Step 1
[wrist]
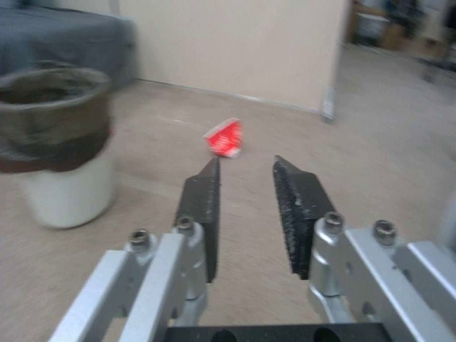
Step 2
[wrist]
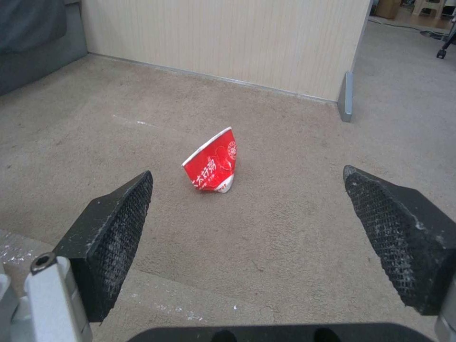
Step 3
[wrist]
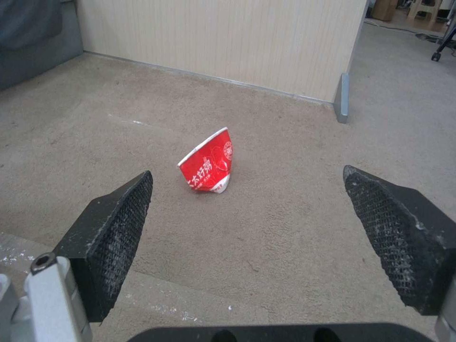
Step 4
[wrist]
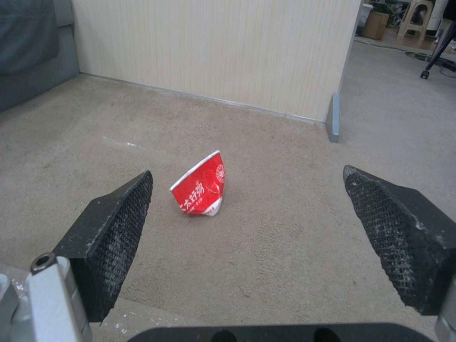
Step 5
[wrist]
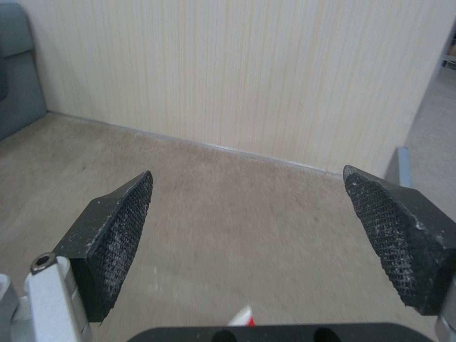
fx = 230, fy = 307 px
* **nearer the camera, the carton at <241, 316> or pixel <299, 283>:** the carton at <241, 316>
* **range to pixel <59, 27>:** 29.1 inches
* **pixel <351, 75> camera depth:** 22.9 inches
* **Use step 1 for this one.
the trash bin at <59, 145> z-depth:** 20.3 inches
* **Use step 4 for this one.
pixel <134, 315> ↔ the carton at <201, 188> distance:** 10.0 inches
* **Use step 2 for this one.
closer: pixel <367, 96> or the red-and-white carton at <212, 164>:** the red-and-white carton at <212, 164>
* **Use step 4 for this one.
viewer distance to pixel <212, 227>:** 22.0 inches
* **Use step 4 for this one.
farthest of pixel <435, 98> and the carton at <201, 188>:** pixel <435, 98>
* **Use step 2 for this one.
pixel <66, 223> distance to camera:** 19.3 inches
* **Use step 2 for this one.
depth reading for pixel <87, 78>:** 37.6 inches
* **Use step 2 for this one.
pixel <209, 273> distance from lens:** 17.3 inches
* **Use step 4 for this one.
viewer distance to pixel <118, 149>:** 29.4 inches
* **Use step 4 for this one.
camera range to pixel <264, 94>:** 40.7 inches
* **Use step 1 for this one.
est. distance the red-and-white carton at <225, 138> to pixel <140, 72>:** 39.7 inches
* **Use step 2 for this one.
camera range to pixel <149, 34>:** 42.2 inches
